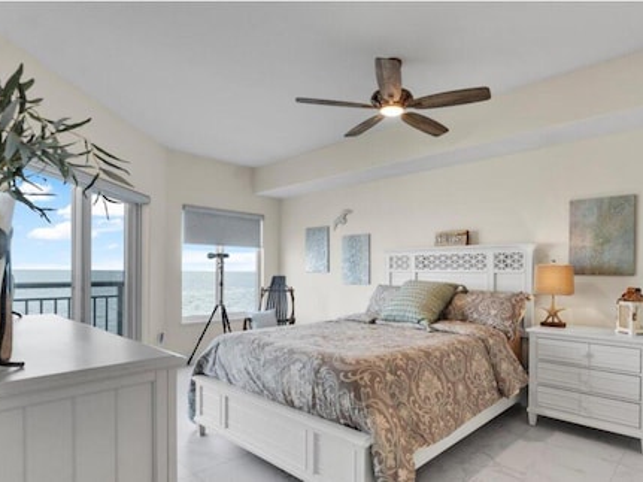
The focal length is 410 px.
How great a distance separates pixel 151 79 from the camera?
323cm

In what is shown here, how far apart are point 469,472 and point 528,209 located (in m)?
2.17

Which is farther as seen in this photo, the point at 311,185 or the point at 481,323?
the point at 311,185

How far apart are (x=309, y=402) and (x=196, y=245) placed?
11.5ft

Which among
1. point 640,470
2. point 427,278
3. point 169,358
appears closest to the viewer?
point 169,358

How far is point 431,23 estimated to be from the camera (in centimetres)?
227

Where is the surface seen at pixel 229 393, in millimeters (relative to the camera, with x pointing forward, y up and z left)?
(2773, -979, 573)

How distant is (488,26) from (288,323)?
411 centimetres

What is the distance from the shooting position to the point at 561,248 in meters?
3.16

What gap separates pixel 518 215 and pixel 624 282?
1.00 metres

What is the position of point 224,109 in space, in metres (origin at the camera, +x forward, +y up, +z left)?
(3.75, 1.14, 0.81)

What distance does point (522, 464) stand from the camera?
2.35 meters

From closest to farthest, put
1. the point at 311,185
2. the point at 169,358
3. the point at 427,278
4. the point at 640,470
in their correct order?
1. the point at 169,358
2. the point at 640,470
3. the point at 427,278
4. the point at 311,185

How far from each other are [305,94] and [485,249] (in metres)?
2.06

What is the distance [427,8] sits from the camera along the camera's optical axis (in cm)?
215

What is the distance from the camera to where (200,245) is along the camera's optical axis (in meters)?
5.36

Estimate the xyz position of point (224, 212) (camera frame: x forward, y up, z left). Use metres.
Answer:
(5.54, 0.36, 1.20)

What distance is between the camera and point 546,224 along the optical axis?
326 cm

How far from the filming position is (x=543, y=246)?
3.28 meters

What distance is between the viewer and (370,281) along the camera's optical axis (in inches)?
187

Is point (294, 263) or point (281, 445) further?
point (294, 263)

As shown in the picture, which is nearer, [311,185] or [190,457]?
[190,457]

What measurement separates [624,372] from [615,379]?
0.26 feet
